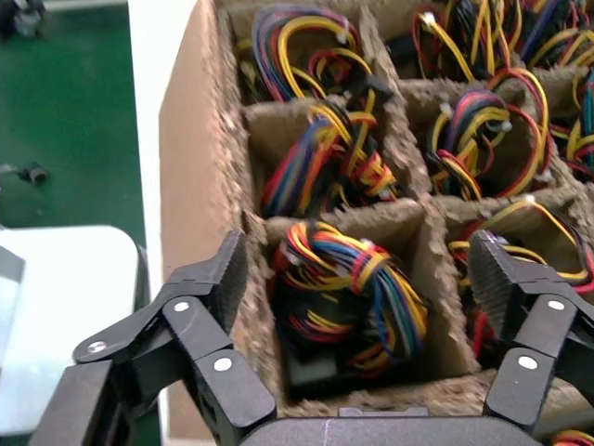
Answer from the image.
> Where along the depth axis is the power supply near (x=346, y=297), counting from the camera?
Roughly 20.4 centimetres from the viewpoint.
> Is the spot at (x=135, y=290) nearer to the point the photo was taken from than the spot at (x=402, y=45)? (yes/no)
No.
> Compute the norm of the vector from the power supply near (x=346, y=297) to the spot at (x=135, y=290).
I'd say 86.0 centimetres.
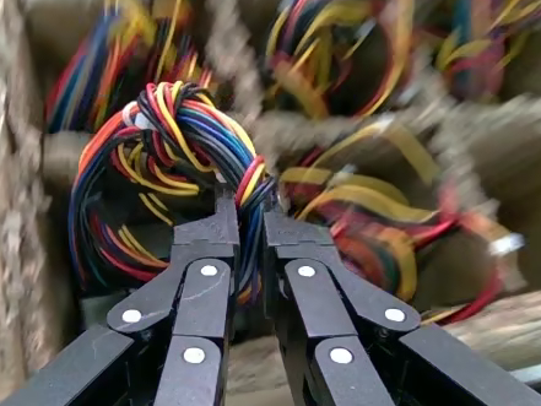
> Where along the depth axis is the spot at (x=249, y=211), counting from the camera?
Roughly 14.9 centimetres from the viewpoint.
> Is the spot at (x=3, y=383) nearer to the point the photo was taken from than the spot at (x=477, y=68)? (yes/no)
Yes.
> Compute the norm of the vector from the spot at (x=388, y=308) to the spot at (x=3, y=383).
I'd say 12.3 centimetres.
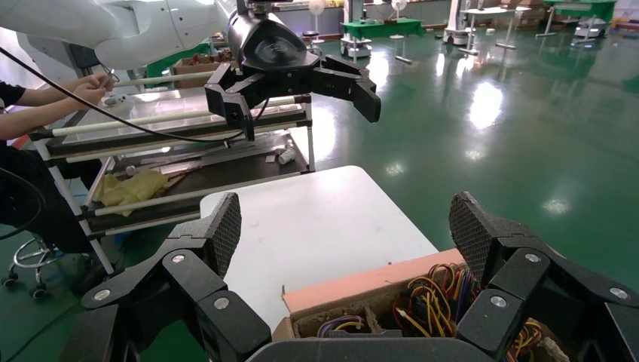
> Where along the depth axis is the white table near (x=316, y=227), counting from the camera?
Roughly 91.5 centimetres from the viewpoint.
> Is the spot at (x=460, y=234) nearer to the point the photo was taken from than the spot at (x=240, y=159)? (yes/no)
Yes.
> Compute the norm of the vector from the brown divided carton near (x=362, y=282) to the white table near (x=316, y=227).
I'd say 48.2 centimetres.
